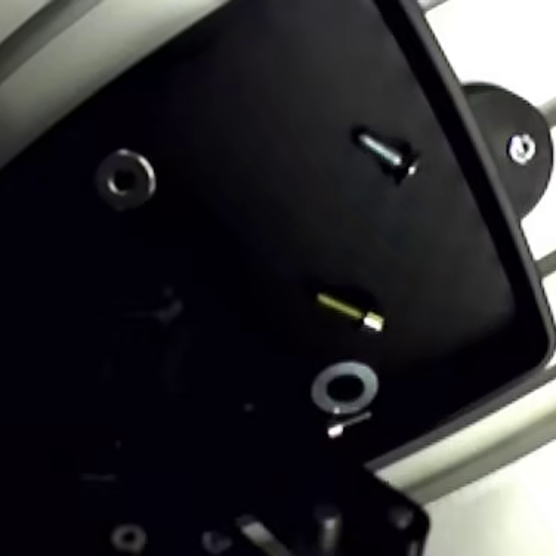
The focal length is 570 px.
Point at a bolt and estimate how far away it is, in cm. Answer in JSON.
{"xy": [399, 158], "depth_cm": 14.6}
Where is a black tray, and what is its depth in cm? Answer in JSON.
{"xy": [19, 315], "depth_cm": 17.9}
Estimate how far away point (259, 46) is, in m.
0.139
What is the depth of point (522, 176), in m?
0.151
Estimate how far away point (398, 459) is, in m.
0.224
